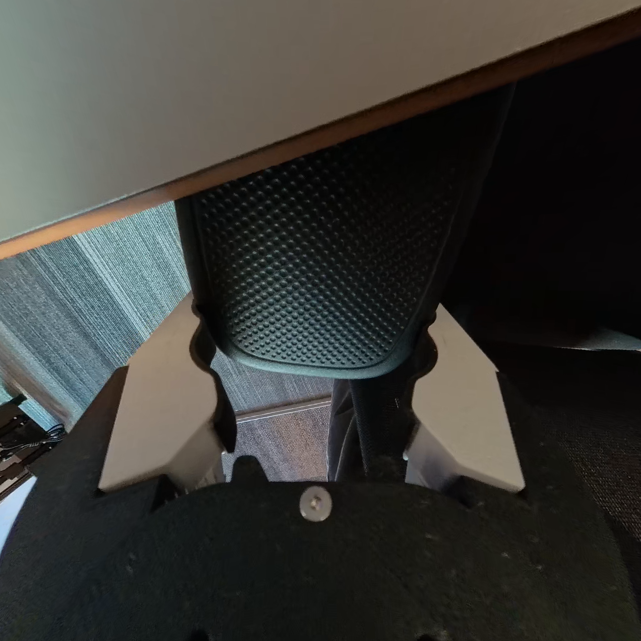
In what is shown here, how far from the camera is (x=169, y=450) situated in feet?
0.205

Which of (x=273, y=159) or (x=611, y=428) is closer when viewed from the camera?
(x=273, y=159)

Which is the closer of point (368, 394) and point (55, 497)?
point (55, 497)

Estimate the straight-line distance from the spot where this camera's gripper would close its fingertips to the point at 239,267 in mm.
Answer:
60

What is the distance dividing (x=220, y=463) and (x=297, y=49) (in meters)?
0.093

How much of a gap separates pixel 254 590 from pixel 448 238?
0.101 meters

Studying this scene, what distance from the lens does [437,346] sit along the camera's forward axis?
96mm

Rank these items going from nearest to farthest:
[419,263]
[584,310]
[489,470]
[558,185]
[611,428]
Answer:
1. [489,470]
2. [419,263]
3. [611,428]
4. [558,185]
5. [584,310]

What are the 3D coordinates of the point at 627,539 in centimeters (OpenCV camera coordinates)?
(16.2, 11.6, 14.2)

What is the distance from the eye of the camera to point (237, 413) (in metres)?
1.111

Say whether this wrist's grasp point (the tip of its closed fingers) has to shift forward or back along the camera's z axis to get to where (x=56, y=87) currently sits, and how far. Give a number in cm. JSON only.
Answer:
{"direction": "back", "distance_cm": 10.0}

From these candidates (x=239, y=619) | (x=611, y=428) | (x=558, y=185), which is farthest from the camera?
(x=558, y=185)

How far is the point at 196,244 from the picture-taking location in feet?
0.321

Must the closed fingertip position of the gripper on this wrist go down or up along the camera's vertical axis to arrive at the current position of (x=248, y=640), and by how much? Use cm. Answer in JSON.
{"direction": "down", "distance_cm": 5.8}

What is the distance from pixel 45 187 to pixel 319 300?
8.0 centimetres

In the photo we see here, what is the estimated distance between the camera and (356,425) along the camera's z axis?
225 millimetres

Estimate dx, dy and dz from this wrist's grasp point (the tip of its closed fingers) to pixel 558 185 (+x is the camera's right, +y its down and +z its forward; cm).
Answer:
(19.6, -9.7, 6.9)

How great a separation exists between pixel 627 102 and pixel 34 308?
1396 millimetres

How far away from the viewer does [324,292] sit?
0.104 m

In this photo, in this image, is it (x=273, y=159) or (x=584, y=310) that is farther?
(x=584, y=310)

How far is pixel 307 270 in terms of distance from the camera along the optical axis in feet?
0.327

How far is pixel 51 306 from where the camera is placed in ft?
3.000

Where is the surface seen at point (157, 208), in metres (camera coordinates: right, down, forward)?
(-0.462, -0.318, 0.764)

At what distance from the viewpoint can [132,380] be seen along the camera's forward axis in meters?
0.081

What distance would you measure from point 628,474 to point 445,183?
216 millimetres

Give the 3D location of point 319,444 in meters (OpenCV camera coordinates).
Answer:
(-0.002, 0.542, 1.175)

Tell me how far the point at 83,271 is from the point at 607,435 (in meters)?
1.187
